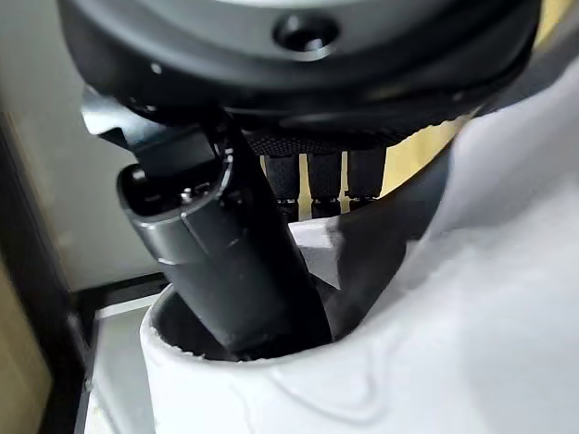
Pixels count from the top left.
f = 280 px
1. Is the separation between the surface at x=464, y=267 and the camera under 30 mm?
nope
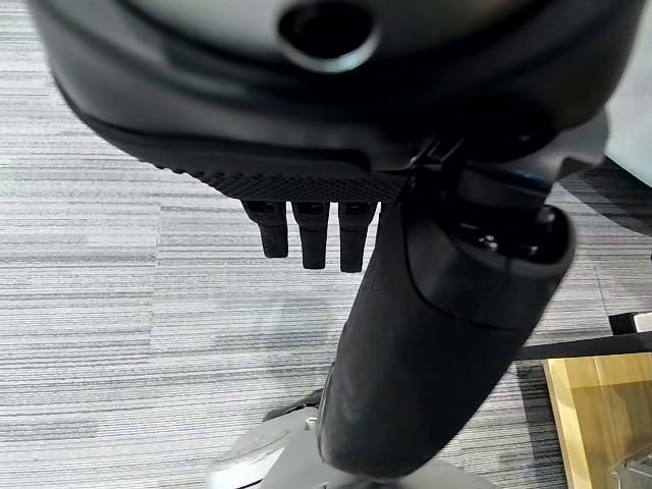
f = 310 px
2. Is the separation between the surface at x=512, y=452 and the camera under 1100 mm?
yep
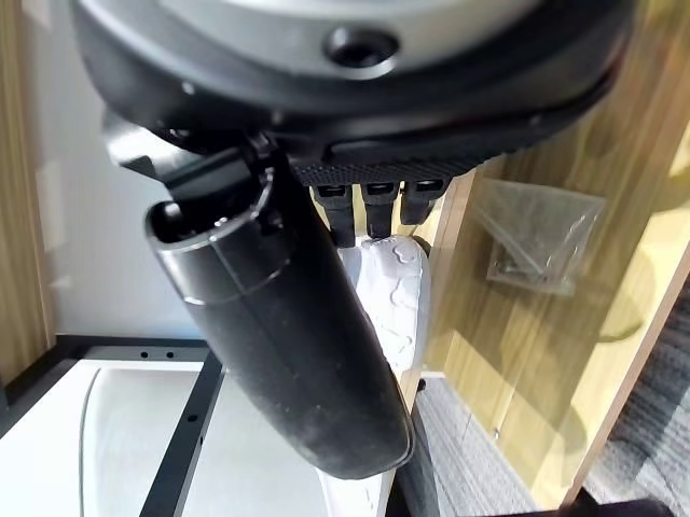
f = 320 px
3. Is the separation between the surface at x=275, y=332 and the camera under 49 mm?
nope
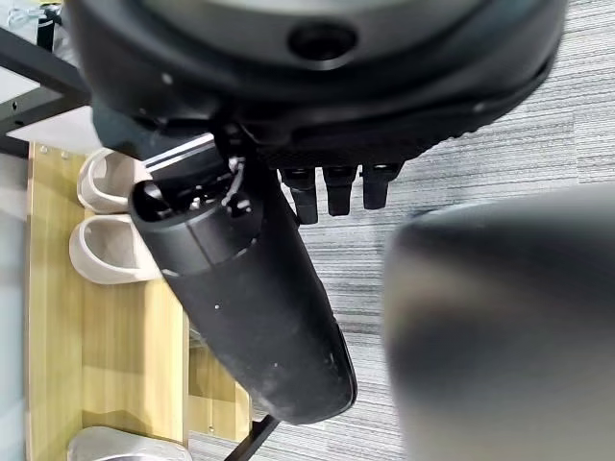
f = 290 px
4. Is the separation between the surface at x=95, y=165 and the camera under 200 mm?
nope
